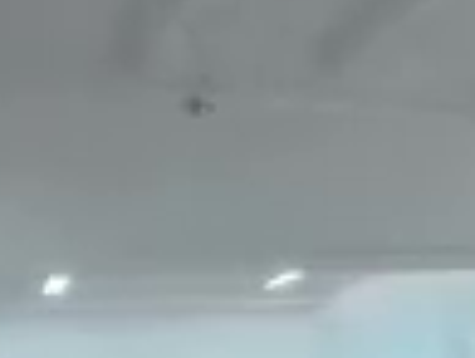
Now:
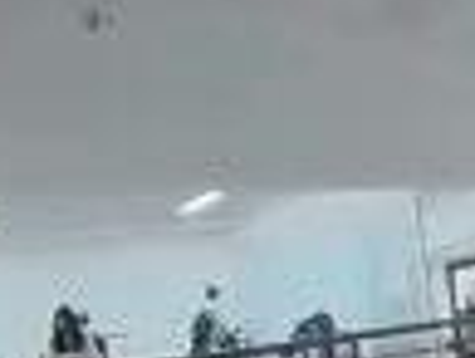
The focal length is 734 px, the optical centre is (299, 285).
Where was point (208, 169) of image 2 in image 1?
[297, 246]
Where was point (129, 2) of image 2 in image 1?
[228, 85]
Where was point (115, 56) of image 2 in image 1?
[213, 137]
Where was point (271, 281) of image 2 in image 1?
out of view
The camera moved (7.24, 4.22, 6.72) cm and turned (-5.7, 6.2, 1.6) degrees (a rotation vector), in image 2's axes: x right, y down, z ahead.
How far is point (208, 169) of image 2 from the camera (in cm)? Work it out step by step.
Same point in image 1: (297, 246)
Lens distortion: small
Without the rotation = (297, 246) rotated by (5.7, -6.2, -1.6) degrees = (215, 173)
Shift in x = 215 - 208 = 7 px, too small to triangulate
Depth by eye: about 550.1 cm
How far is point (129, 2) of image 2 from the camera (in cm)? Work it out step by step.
Same point in image 1: (228, 85)
Lens distortion: too large to triangulate
Depth by eye: about 517.4 cm
